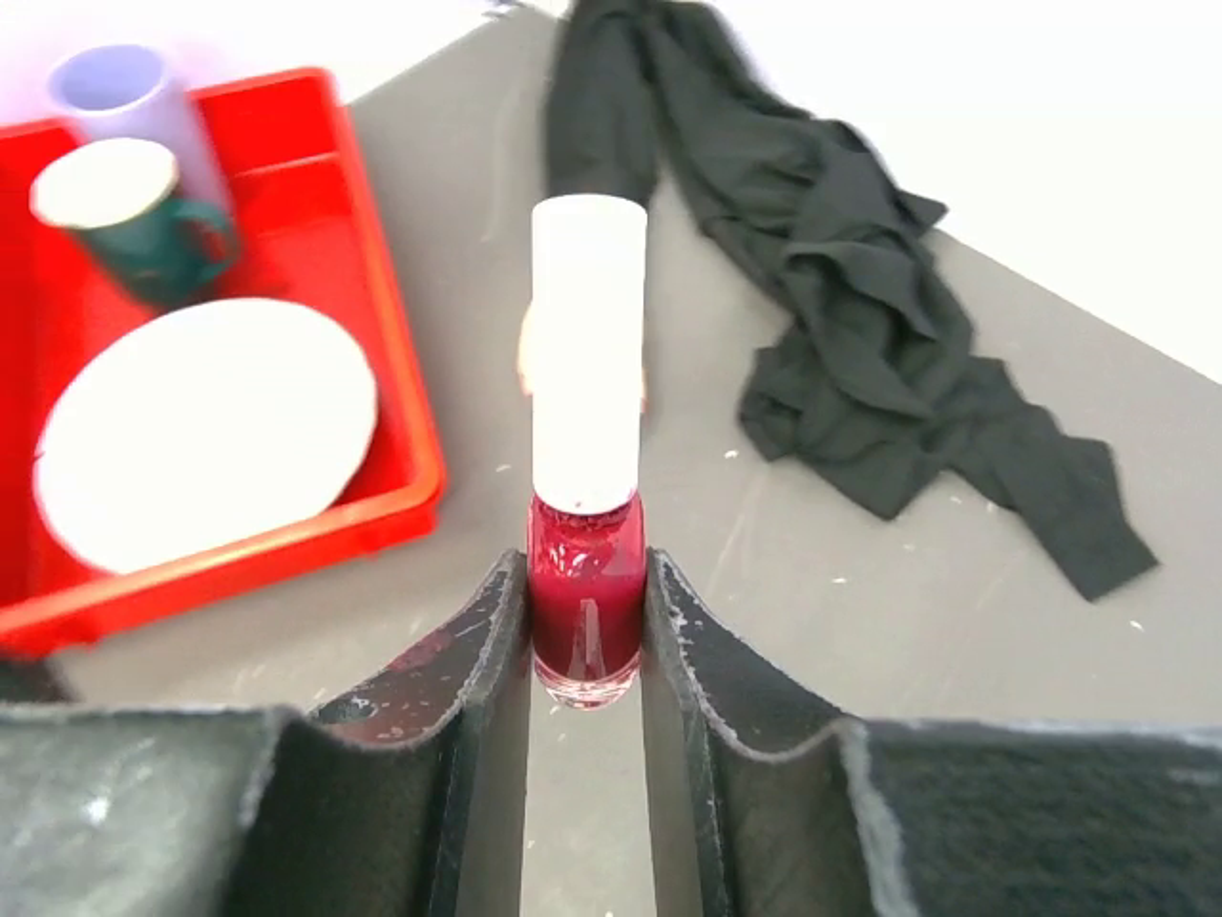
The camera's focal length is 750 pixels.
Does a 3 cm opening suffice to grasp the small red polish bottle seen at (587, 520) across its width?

yes

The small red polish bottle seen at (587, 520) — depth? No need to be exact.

12 cm

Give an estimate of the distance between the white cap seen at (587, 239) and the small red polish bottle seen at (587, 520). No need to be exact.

4 cm

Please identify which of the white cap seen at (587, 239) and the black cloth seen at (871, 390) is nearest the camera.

the white cap

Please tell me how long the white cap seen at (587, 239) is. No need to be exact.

5 cm

